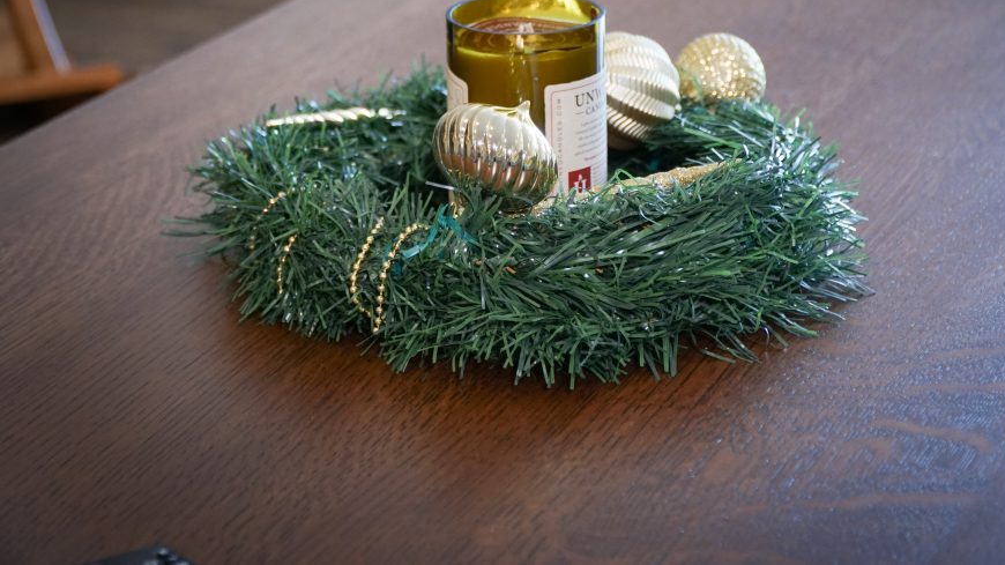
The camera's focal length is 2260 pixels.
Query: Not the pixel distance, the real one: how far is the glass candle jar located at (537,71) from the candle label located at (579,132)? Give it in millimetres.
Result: roughly 41 millimetres
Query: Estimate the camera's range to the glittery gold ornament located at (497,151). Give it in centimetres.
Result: roughly 113.4 centimetres
